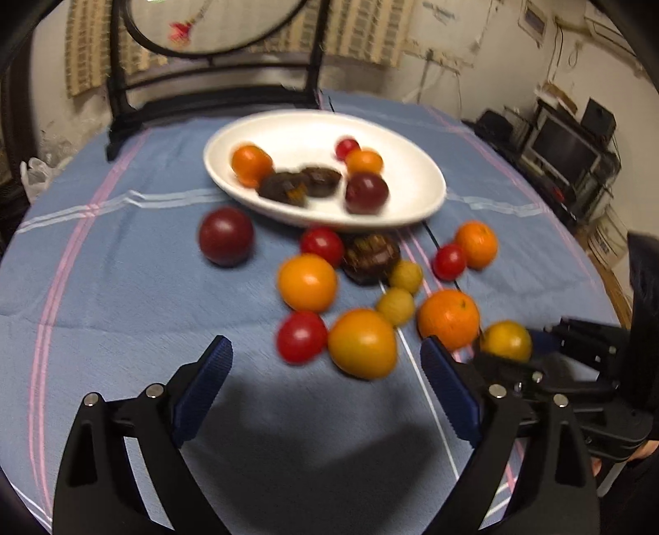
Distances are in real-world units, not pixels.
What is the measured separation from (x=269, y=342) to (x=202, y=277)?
0.229 ft

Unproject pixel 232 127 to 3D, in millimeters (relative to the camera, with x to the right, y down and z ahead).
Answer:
(-113, -174, 256)

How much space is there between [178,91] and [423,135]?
3.285 feet

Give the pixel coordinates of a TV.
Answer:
(564, 144)

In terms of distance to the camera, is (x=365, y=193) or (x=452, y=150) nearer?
(x=365, y=193)

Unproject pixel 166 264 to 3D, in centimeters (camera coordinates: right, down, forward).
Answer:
(-12.1, -0.5, 16.6)

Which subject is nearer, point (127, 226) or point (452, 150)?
point (127, 226)

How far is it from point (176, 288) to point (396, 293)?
0.15 metres

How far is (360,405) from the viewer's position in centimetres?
12.8

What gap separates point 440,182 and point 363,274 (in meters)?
0.15

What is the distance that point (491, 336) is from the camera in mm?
139

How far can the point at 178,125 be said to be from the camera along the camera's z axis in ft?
1.07

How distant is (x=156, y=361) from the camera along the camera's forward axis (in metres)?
0.12

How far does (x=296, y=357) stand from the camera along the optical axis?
127mm

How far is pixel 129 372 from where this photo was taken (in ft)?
0.37

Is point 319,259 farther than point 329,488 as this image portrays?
Yes

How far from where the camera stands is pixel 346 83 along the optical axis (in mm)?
906

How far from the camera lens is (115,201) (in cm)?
19.7
